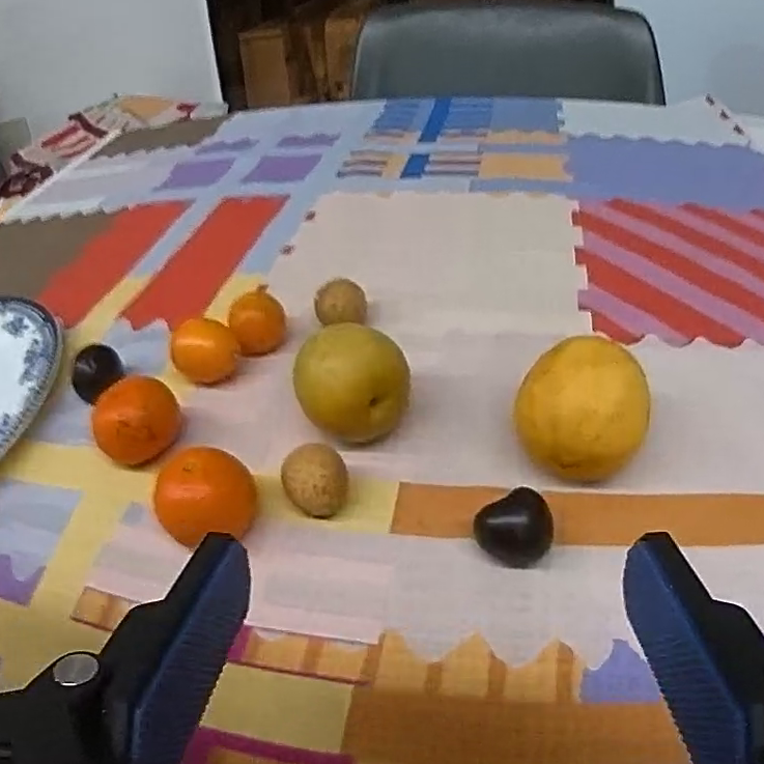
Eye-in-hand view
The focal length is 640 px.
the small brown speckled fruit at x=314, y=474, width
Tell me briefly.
Roughly 2.6 cm.
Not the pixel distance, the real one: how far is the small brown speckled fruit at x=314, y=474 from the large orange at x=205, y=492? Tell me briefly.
Around 4.2 cm, point to point.
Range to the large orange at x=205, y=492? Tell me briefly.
About 22.0 cm.
